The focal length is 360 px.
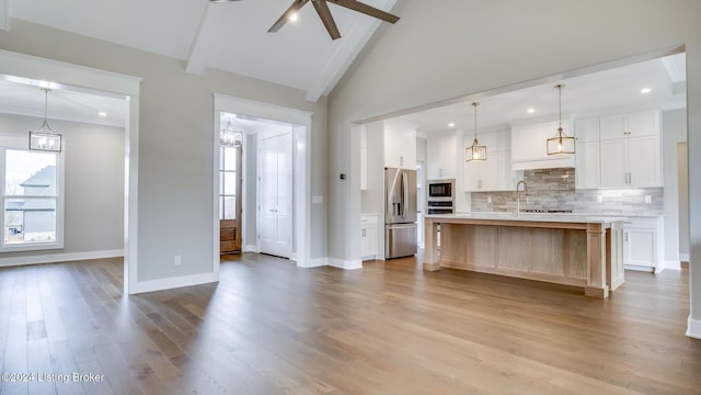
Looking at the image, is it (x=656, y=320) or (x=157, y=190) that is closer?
(x=656, y=320)

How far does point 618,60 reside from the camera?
3211 millimetres

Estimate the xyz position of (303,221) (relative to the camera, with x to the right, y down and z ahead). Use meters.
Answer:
(-0.77, 0.39, 5.95)

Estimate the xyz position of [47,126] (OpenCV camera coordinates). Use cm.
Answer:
(-540, -126, 641)

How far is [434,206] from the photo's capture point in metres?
8.38

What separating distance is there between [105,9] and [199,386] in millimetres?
3884

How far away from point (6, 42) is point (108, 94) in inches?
36.3

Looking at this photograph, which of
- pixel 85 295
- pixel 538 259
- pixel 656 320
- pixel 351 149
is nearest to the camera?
pixel 656 320

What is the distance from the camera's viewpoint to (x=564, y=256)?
4664 millimetres

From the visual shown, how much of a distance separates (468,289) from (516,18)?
3.13 metres

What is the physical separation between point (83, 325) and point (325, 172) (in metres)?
3.92

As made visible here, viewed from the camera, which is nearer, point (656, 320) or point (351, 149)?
point (656, 320)

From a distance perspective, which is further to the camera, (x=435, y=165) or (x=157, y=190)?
(x=435, y=165)

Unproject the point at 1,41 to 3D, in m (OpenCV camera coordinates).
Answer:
(-3.40, -1.52, 3.50)

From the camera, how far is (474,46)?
4176mm

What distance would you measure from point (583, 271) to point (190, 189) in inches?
201

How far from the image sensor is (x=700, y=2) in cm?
281

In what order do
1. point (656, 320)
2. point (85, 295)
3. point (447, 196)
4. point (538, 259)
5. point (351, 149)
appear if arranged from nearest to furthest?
point (656, 320), point (85, 295), point (538, 259), point (351, 149), point (447, 196)

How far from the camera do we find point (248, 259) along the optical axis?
6.82 metres

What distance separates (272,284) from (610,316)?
12.2ft

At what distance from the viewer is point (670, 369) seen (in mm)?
2305

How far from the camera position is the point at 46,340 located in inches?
110

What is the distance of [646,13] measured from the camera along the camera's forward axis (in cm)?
304
